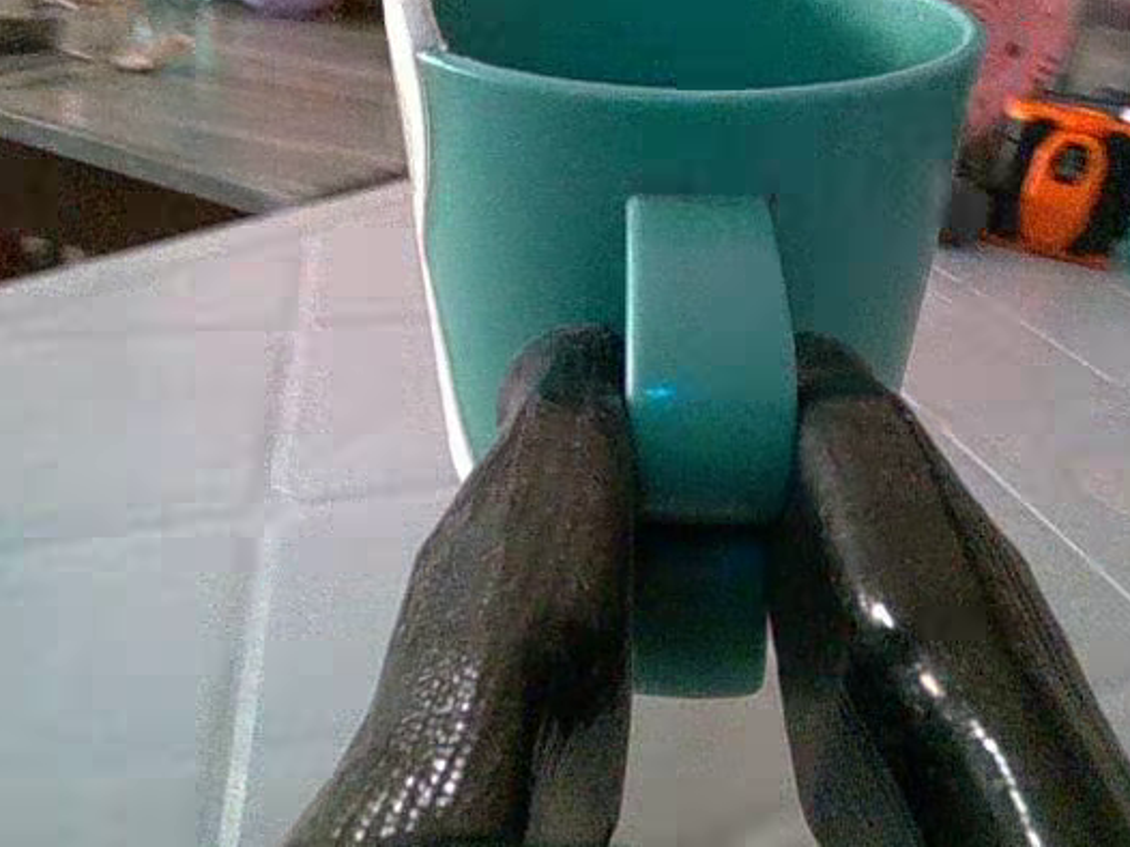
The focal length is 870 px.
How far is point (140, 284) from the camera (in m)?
0.317
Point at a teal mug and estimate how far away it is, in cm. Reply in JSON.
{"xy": [697, 158], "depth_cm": 9.1}
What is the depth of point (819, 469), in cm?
6.8
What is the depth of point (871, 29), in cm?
15.1
